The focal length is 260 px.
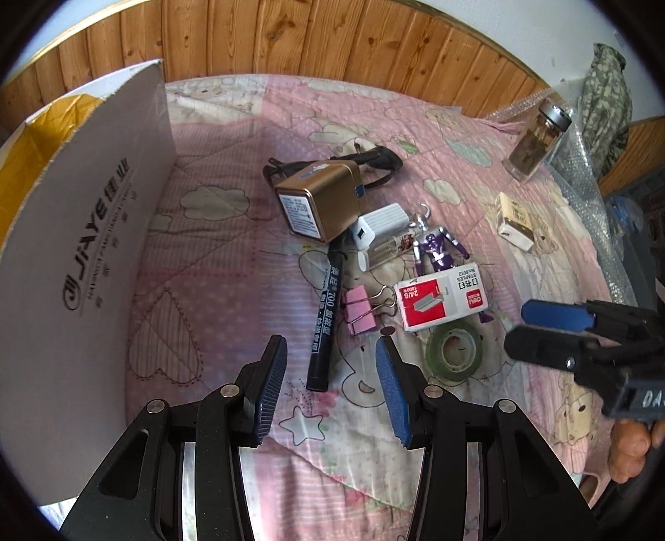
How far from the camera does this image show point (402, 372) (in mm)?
89

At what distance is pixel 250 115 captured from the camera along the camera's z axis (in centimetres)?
26.4

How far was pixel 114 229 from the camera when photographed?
0.110 meters

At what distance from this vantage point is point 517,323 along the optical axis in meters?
0.201

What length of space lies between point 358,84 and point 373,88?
0.031m

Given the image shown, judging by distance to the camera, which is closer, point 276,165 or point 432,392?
point 432,392

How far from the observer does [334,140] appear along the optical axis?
0.263 metres

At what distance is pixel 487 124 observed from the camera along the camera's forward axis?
1.387 ft

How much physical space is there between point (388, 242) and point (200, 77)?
0.441 meters

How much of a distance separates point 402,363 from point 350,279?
0.326ft

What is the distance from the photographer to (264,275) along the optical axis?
0.174 m

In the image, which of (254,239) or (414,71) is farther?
(414,71)

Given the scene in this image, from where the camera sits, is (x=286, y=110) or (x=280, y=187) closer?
(x=280, y=187)

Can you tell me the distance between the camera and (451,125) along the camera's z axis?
0.383 meters

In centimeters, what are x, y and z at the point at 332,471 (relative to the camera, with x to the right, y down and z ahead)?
(0.2, 11.7, 12.2)

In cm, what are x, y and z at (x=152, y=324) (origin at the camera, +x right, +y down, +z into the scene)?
(-11.9, 3.2, 14.1)

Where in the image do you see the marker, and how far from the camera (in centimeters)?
(325, 320), 15.8 centimeters

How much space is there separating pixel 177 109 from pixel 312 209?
28.8 cm
